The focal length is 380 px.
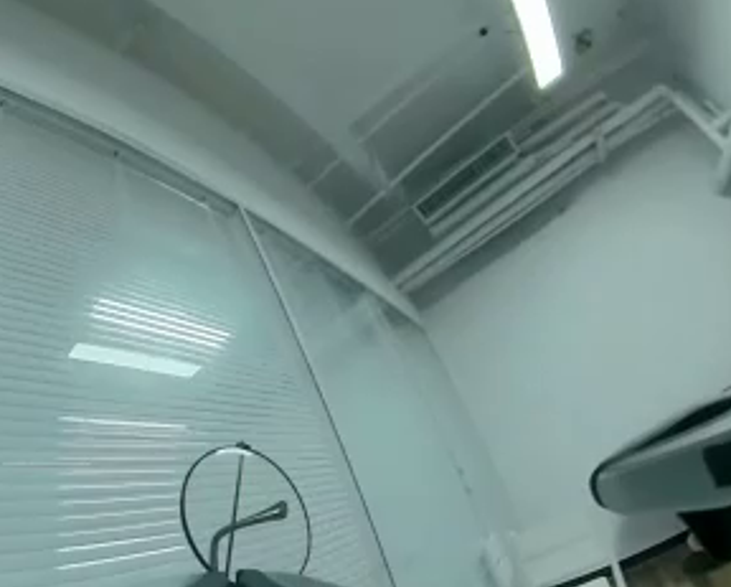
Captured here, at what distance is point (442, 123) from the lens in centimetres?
305.9

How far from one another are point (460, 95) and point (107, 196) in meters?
2.75

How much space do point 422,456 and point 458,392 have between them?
153.8 cm

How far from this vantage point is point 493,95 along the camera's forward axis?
8.881 feet

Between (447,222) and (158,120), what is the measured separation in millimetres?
2217

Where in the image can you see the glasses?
[255,519]

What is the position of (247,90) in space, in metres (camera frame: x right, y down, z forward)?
(-0.635, -1.268, 2.243)

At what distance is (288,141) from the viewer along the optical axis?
265.3 cm

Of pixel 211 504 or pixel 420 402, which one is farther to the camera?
pixel 420 402

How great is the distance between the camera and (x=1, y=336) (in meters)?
0.39

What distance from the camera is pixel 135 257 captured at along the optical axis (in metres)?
0.78

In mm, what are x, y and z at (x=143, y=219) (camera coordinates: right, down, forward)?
(-562, -222, 909)

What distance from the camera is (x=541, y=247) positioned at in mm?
3222

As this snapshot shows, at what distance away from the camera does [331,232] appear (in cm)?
251.5

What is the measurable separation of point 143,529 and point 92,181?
867 millimetres

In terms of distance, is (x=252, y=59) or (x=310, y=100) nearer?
(x=252, y=59)

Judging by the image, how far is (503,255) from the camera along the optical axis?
10.964 ft

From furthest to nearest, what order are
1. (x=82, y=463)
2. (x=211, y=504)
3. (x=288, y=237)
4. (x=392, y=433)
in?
(x=288, y=237) > (x=392, y=433) > (x=211, y=504) > (x=82, y=463)
